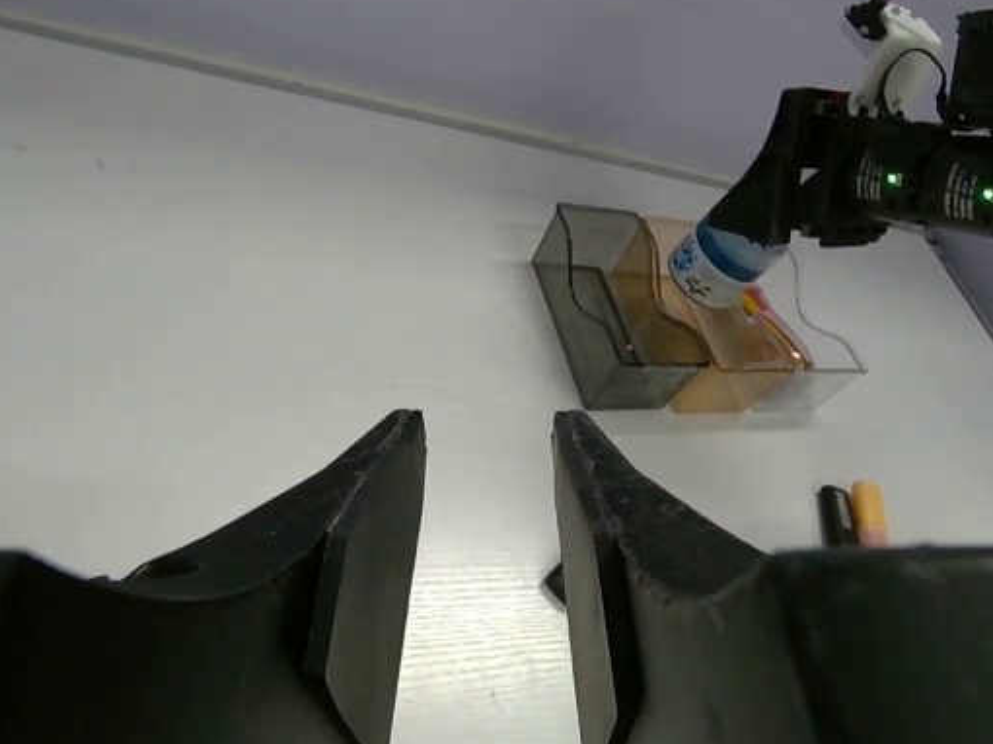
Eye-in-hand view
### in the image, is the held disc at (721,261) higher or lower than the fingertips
Higher

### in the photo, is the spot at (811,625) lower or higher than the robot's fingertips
Lower

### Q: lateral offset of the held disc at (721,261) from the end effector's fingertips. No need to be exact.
Right by 16 cm

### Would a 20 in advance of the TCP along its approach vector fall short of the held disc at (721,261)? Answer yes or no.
No

